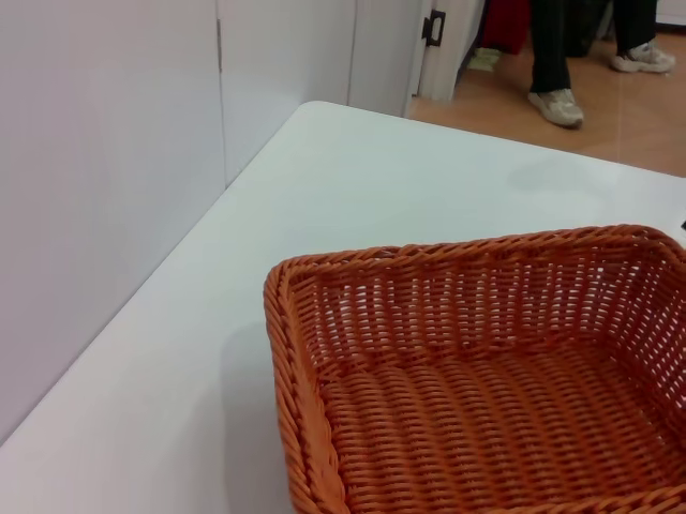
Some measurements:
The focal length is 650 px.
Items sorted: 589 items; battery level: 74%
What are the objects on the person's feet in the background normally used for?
They are shoes, normally worn to protect and cushion the feet.
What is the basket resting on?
A white table
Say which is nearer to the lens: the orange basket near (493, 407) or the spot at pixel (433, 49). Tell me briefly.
Looks like the orange basket near (493, 407).
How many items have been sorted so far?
So far, 589 items have been sorted.
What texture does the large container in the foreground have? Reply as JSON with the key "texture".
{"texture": "woven"}
